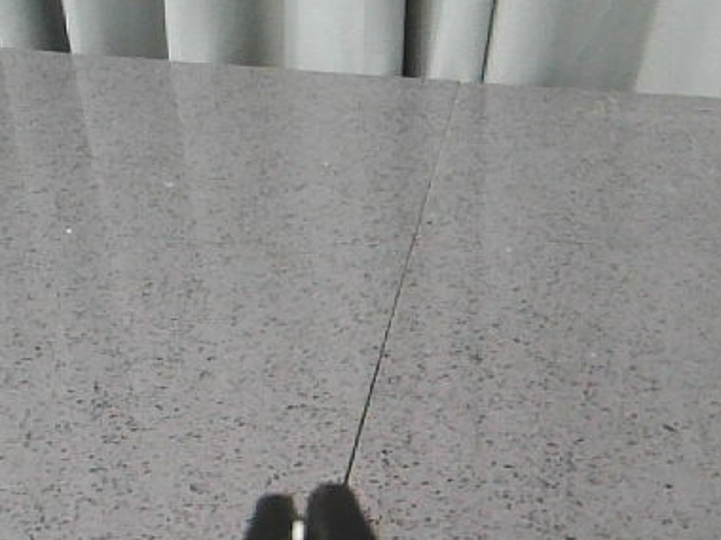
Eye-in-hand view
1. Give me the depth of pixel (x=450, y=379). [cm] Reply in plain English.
Along the camera's viewing axis, pixel (x=450, y=379) is 41.5 cm out.
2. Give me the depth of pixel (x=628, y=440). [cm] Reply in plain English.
Along the camera's viewing axis, pixel (x=628, y=440) is 38.6 cm out.
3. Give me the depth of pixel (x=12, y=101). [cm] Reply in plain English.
Along the camera's viewing axis, pixel (x=12, y=101) is 67.4 cm out.
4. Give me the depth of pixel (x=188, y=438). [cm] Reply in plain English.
Along the camera's viewing axis, pixel (x=188, y=438) is 38.0 cm out.
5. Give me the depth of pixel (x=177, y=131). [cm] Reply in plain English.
Along the camera's viewing axis, pixel (x=177, y=131) is 63.3 cm out.
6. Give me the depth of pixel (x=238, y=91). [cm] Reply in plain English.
Along the camera's viewing axis, pixel (x=238, y=91) is 69.0 cm out.
